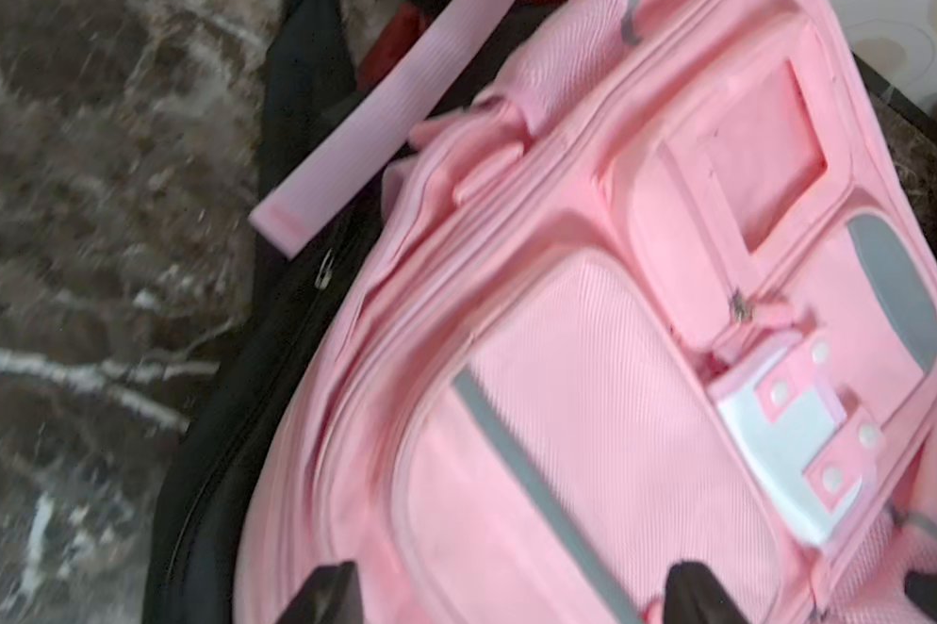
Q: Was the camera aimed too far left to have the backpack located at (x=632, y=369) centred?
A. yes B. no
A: A
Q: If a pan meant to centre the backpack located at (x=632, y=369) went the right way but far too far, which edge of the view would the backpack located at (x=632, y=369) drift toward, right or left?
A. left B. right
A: A
